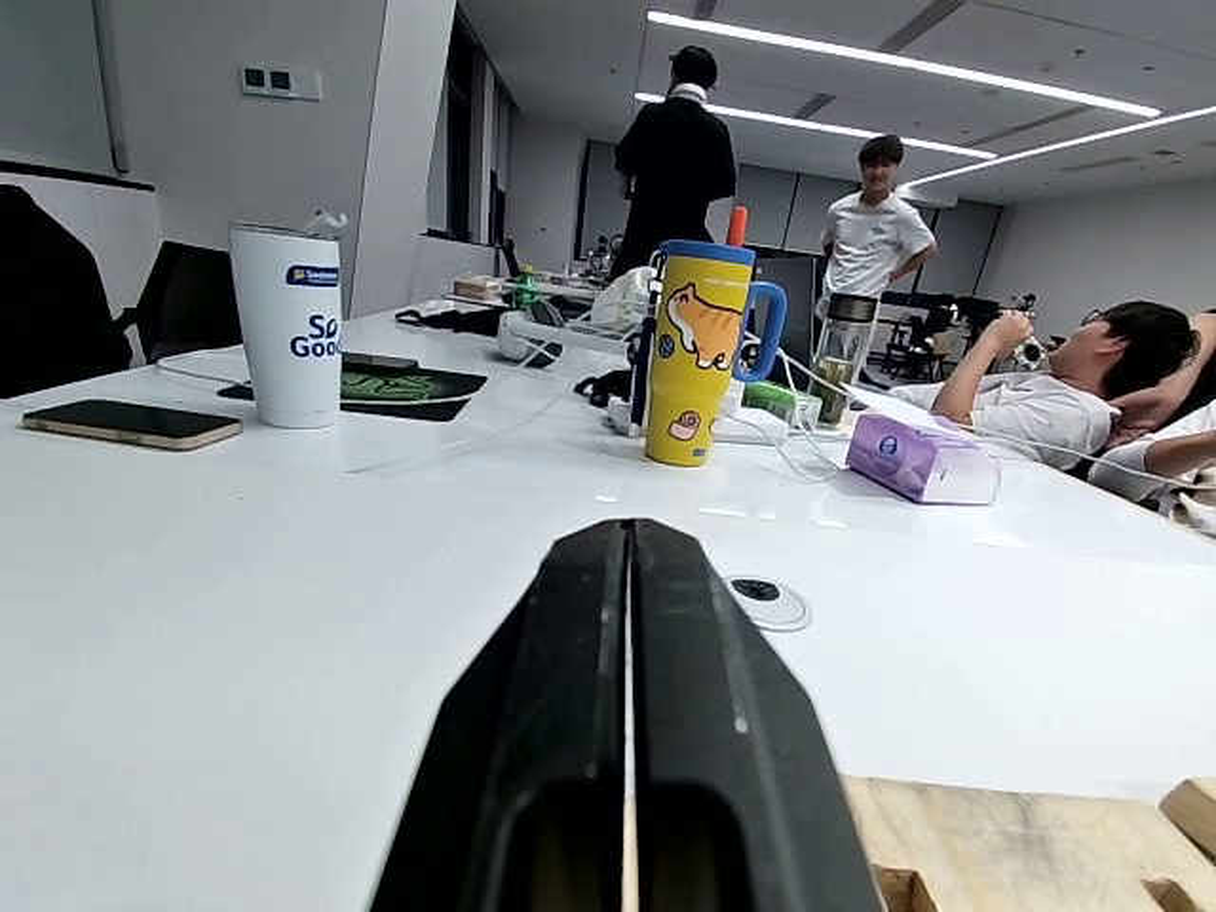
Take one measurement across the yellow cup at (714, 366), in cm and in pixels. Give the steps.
Actual size ≈ 20.4 cm
Endpoints: (704, 462), (727, 248)
Size in pixels = √((727 − 704)² + (462 − 248)²) = 215 px
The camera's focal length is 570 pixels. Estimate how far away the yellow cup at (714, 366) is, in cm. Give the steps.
Distance from the camera = focal length × actual size ÷ size in pixels = 570 × 20.4 ÷ 215 = 54.1 cm
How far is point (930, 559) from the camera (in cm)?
44.2
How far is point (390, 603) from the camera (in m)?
0.29
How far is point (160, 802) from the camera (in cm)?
17.9
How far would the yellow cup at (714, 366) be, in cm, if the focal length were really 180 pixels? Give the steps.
Distance from the camera = focal length × actual size ÷ size in pixels = 180 × 20.4 ÷ 215 = 17.1 cm
